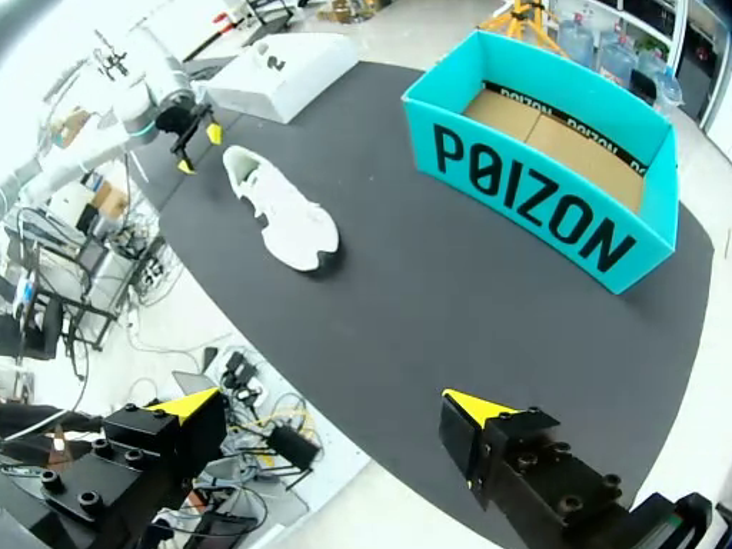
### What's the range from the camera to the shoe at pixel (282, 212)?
0.435 m.

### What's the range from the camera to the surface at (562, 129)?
0.454 m.

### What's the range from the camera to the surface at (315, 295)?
0.470 m.

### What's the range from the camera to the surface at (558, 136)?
0.452 m.

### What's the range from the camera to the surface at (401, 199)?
0.492 m.

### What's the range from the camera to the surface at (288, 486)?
0.880 m.

